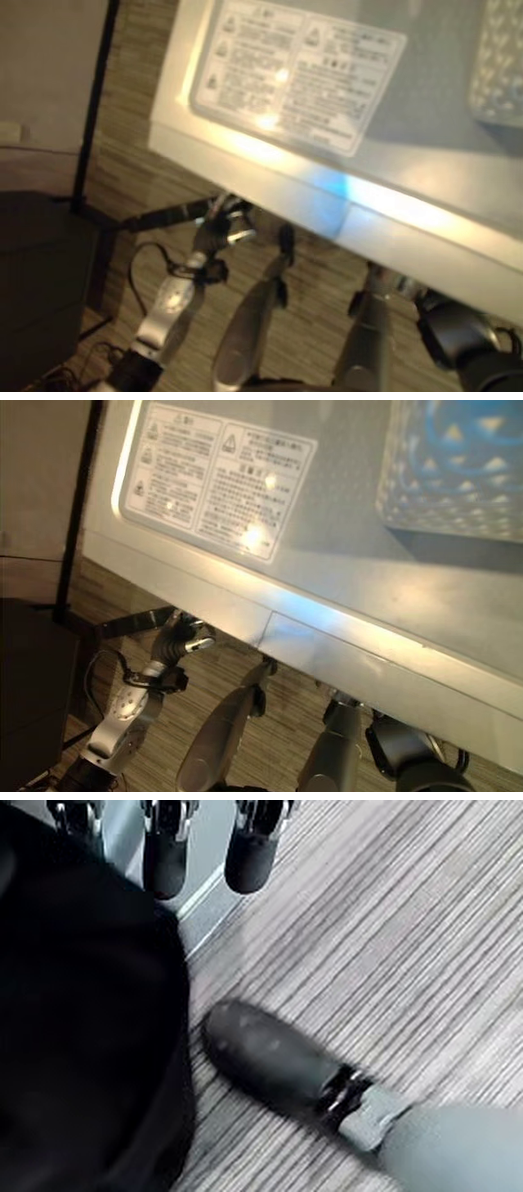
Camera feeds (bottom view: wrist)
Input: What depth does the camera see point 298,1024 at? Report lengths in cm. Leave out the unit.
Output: 46
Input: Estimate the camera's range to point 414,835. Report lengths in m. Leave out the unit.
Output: 0.52
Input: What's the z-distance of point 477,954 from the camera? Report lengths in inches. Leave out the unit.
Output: 20
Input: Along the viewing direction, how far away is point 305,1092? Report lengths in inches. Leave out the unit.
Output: 16
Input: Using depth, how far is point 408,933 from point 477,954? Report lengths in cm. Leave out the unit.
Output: 5
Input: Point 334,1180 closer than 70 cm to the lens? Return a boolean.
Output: True
